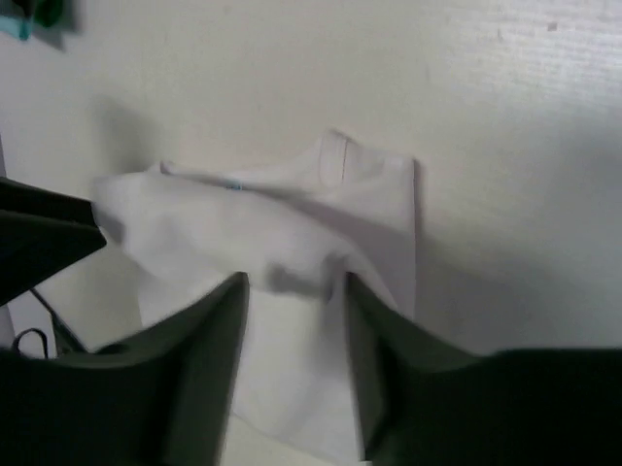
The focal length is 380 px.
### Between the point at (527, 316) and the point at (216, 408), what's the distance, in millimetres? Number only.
151

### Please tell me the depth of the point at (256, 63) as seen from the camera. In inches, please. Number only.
9.4

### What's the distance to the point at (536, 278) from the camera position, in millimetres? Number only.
174

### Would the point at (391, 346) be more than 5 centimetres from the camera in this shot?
Yes.

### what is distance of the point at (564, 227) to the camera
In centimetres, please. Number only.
16.2

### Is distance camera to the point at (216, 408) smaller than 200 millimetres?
Yes.

